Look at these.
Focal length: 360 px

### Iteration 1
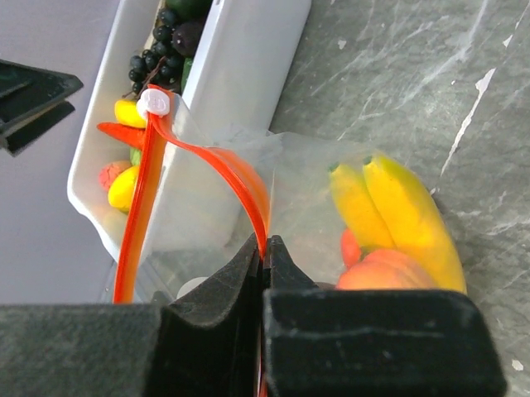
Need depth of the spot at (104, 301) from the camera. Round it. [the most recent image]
76 cm
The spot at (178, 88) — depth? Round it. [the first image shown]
47 cm

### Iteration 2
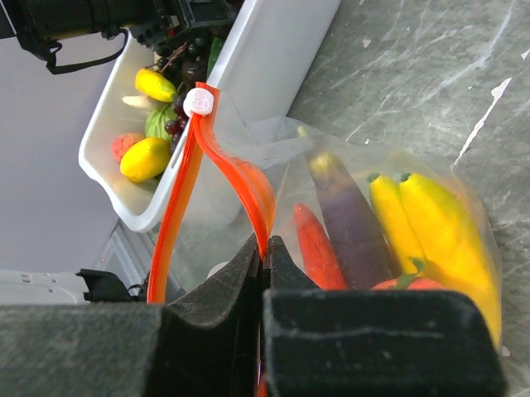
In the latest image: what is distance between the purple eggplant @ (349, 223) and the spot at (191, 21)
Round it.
27 cm
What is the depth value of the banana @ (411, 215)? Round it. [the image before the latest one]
24 cm

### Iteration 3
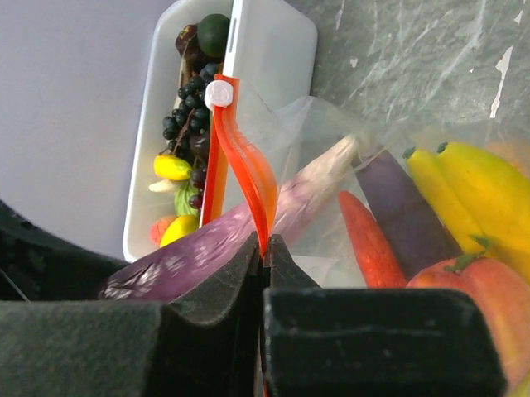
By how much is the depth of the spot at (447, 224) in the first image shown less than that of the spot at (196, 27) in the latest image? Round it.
26 cm
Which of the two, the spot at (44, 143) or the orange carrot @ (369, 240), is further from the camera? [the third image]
the spot at (44, 143)
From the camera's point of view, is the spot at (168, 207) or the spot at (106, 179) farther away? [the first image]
the spot at (106, 179)
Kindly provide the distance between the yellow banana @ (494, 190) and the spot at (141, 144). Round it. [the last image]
56 cm
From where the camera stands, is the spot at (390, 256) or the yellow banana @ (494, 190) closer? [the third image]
the yellow banana @ (494, 190)
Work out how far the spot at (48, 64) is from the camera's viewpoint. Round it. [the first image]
56 cm
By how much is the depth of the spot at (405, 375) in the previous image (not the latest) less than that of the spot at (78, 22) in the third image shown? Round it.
55 cm
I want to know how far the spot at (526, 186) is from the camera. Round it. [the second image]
29 cm
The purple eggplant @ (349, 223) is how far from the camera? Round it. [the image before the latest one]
26 cm
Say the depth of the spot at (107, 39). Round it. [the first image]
60 cm
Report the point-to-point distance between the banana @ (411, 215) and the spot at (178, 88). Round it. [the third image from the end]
35 cm
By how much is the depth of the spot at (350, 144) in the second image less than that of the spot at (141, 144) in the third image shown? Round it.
22 cm
